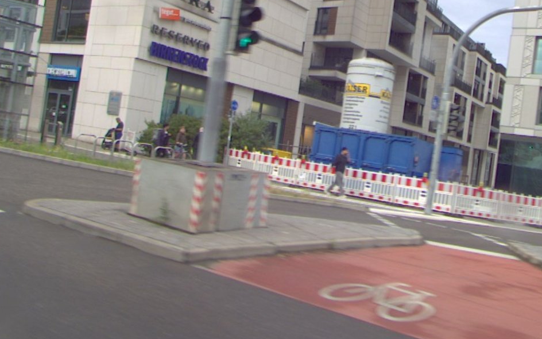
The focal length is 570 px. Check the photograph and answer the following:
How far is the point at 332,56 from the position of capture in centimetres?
5171

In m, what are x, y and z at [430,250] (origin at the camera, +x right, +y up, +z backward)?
(2.60, -1.26, -9.14)

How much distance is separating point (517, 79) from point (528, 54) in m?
1.56

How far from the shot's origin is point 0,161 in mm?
13808

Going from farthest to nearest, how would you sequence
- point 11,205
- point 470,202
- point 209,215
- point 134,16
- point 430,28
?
1. point 430,28
2. point 134,16
3. point 470,202
4. point 11,205
5. point 209,215

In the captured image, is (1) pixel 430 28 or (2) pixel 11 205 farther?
(1) pixel 430 28

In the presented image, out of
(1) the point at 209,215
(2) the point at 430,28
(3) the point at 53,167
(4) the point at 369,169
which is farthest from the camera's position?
(2) the point at 430,28

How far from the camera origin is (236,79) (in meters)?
35.3

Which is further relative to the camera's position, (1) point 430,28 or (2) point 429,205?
(1) point 430,28

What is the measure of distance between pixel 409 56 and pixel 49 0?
3212cm

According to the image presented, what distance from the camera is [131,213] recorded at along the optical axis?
25.4 ft

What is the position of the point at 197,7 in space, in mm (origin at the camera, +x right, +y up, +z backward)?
(-4050, 8739, -31681)

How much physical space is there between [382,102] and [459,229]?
14.0m

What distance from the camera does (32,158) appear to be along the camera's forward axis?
1519 centimetres

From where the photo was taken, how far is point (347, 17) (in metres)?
47.6

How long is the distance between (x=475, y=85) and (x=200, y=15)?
53.9m

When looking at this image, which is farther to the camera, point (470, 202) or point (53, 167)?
point (470, 202)

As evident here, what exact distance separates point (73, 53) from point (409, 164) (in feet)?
68.6

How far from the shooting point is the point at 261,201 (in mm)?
7727

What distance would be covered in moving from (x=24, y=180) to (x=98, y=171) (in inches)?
143

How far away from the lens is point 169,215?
23.5 ft

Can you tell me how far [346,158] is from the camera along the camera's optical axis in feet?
73.5

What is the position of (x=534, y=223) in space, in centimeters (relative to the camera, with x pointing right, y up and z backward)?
(949, -189, -1978)
